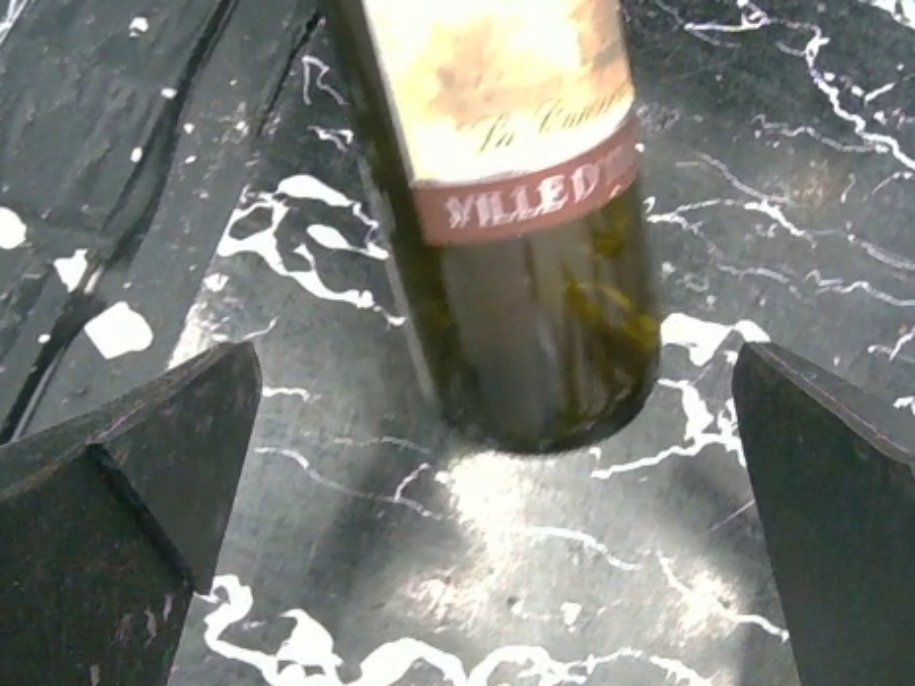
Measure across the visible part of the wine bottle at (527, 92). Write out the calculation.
Physical size ≈ 6.6 cm
Edge pixels: (356, 116), (629, 78)
Size in pixels = sqrt((629 - 356)^2 + (116 - 78)^2) = 276 px
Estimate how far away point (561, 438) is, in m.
0.229
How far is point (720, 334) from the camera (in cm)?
34.1
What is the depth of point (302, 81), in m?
0.331
